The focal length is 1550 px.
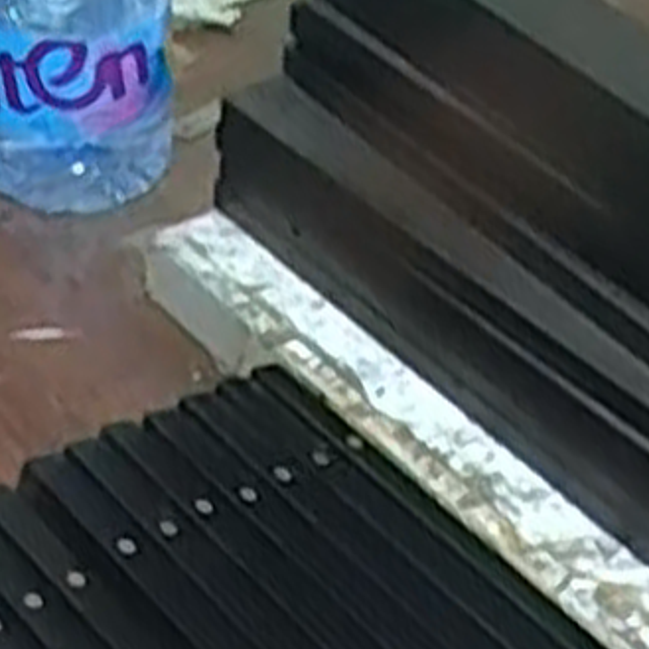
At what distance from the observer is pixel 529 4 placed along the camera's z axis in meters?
0.55

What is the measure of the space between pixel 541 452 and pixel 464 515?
0.138 ft

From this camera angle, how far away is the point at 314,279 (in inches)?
26.39

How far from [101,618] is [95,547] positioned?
0.03 meters

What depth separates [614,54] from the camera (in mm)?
526

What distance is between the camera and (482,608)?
0.55m

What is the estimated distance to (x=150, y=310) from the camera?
2.336 feet

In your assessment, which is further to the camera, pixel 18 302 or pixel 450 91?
pixel 18 302

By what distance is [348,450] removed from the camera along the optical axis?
0.60 m

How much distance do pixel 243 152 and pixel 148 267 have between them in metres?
0.09

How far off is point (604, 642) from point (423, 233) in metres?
0.17

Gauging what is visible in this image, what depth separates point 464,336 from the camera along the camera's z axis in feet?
1.98

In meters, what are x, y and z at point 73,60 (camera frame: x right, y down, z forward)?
(-0.113, -0.120, 0.703)

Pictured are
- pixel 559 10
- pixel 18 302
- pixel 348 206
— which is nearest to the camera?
pixel 559 10

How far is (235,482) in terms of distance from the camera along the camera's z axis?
23.04 inches

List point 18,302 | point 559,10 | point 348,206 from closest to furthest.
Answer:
point 559,10
point 348,206
point 18,302

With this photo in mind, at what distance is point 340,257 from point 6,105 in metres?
0.18

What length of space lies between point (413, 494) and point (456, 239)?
0.319ft

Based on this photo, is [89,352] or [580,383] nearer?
[580,383]

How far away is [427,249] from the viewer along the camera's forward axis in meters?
0.60

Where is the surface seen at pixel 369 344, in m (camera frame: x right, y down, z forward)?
(0.019, 0.008, 0.648)

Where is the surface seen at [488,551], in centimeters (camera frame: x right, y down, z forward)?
(6.0, 8.3, 57.0)
